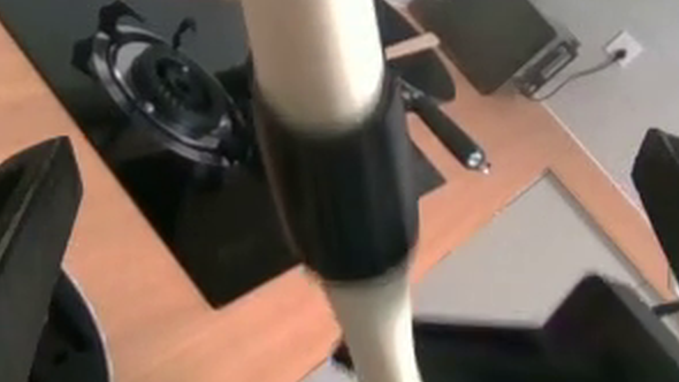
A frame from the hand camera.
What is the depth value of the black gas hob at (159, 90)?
711 millimetres.
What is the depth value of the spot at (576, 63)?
1941 millimetres.
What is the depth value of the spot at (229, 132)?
763 millimetres.
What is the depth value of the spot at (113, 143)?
649 millimetres.
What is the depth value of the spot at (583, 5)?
1928 millimetres.
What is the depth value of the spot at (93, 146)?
627 millimetres.
